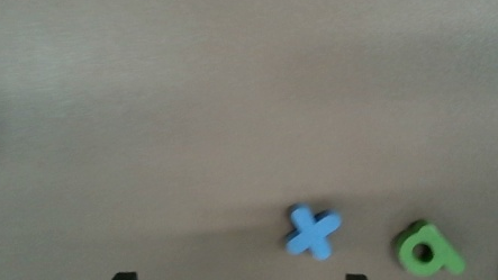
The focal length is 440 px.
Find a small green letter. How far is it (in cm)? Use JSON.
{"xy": [437, 254], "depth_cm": 21.7}
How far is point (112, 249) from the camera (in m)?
0.230
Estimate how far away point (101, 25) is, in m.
0.210
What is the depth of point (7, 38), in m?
0.212
